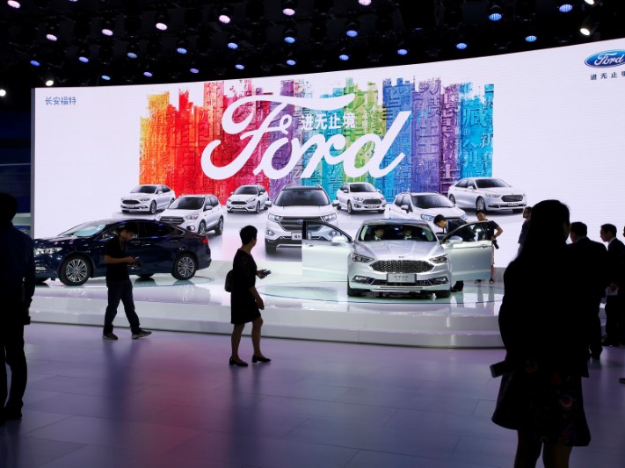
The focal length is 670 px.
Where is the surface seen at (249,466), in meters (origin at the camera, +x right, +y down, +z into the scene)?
(-0.37, 1.36, 3.88)

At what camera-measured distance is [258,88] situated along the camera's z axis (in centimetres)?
1486

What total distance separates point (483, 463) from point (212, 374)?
309 cm

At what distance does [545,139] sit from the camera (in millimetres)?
12509

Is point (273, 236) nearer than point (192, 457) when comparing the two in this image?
No

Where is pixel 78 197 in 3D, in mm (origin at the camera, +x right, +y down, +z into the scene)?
(-5491, -867, 15645)

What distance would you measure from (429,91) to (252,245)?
8178mm

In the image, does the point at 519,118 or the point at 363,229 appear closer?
the point at 363,229

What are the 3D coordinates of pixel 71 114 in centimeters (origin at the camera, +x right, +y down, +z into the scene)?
(-565, -281, 1564)

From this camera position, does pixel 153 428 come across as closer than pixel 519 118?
Yes

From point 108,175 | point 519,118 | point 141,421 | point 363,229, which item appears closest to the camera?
point 141,421

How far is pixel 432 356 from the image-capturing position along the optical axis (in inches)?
289

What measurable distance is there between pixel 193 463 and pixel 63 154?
1322cm

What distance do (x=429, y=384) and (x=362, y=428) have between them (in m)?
1.54

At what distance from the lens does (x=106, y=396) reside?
5.51m

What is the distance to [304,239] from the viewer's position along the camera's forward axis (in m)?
11.2

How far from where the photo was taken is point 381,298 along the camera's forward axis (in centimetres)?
968

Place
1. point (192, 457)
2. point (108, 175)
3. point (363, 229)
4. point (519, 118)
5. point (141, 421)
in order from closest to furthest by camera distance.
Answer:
point (192, 457), point (141, 421), point (363, 229), point (519, 118), point (108, 175)

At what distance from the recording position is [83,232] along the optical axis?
41.0 ft

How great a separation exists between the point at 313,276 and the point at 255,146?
4.84 meters

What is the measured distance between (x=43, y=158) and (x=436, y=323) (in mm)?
11406

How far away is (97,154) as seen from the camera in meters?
15.6

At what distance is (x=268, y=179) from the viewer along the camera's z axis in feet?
48.6
